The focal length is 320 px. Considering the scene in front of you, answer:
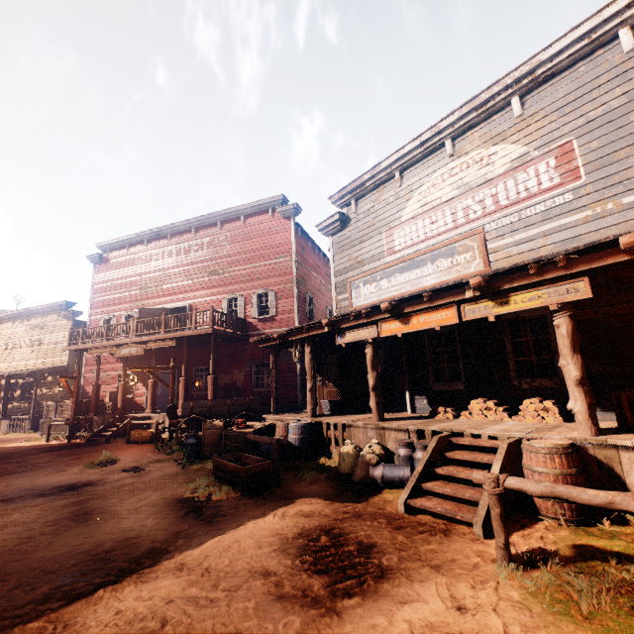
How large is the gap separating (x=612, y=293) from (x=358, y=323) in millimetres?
5013

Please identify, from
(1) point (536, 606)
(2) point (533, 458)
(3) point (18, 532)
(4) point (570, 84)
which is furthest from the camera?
(4) point (570, 84)

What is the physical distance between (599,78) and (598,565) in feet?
28.0

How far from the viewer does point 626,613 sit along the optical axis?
2.61 m

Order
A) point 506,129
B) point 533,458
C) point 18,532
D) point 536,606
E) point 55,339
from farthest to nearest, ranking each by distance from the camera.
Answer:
point 55,339, point 506,129, point 18,532, point 533,458, point 536,606

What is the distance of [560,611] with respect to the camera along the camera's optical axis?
267cm

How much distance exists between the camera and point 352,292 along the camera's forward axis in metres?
8.40

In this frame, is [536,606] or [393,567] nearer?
[536,606]

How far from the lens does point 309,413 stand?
30.9 ft

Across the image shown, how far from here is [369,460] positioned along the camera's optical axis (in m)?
6.52

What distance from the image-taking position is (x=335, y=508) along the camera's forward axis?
5191mm

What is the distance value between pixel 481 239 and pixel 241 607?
6375mm

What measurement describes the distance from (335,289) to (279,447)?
6.59 meters

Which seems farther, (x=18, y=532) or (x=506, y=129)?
(x=506, y=129)

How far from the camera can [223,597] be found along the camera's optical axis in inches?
123

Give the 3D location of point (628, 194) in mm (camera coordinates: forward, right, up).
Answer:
(5941, 5839, 2293)

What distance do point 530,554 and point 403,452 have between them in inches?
113

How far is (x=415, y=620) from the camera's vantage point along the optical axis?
266 centimetres

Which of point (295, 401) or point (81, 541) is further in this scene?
point (295, 401)

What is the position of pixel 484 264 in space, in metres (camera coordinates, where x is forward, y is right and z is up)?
(5.85, 3.10, 0.96)

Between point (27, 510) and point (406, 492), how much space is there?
22.4 ft

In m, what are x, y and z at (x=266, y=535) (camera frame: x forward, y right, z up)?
(4.39, -0.69, -3.02)

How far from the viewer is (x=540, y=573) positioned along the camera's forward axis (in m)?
3.21
